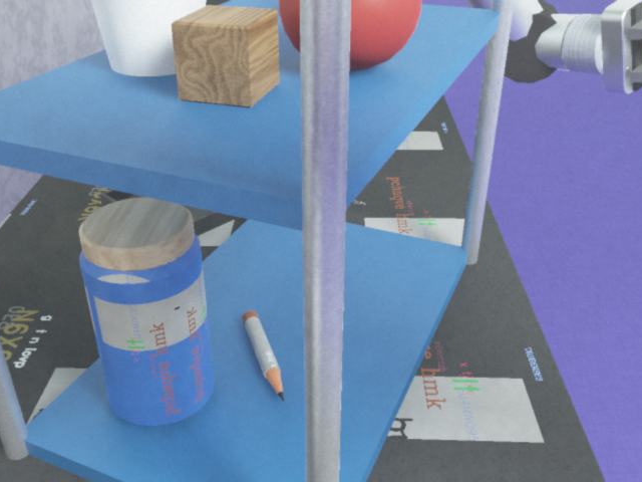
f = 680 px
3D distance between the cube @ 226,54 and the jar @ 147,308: 15 cm
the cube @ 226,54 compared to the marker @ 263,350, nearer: The cube
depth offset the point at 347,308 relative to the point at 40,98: 20 cm
